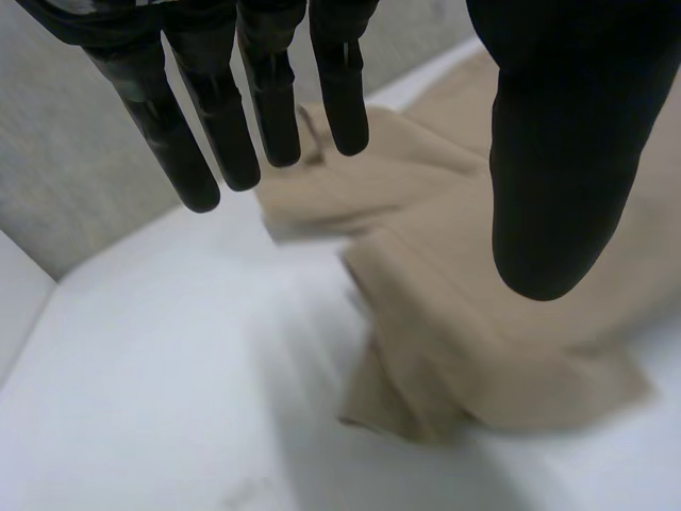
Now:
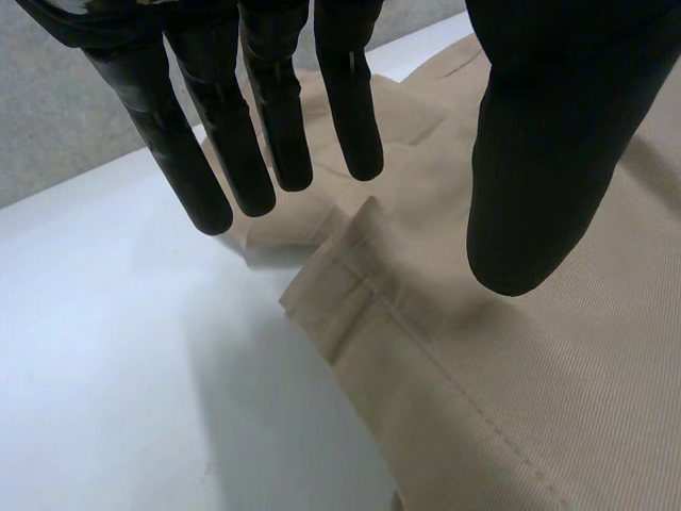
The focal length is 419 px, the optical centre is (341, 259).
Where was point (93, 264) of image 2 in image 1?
[199, 285]
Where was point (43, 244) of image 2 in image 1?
[156, 270]
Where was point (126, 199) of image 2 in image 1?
[218, 227]
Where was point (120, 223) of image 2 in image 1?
[216, 248]
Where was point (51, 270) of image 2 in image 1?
[167, 293]
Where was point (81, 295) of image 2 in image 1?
[193, 312]
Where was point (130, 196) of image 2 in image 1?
[221, 224]
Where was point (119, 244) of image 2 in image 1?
[218, 267]
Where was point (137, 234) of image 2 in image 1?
[232, 258]
